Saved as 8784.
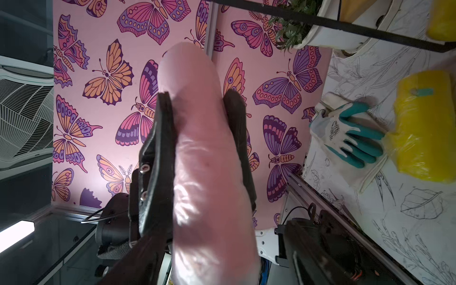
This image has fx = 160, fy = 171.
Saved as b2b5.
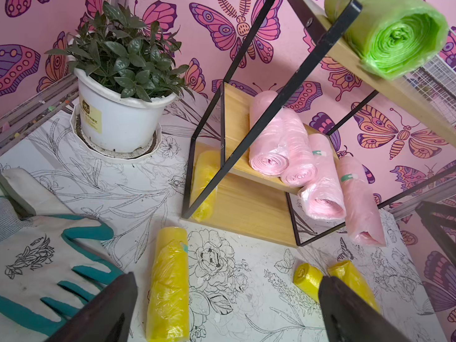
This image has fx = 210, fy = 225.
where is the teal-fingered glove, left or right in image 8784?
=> right
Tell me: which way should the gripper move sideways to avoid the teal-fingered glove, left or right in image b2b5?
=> right
